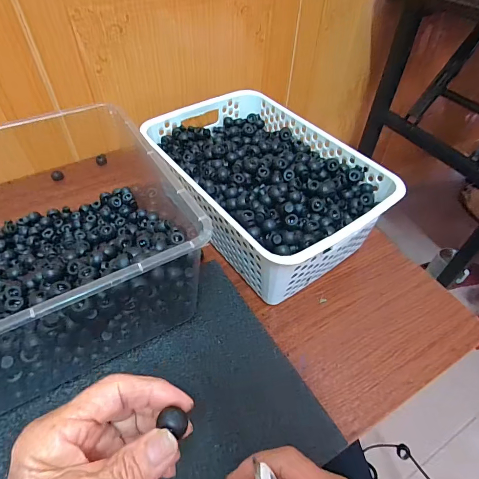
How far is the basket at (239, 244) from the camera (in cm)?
46.9
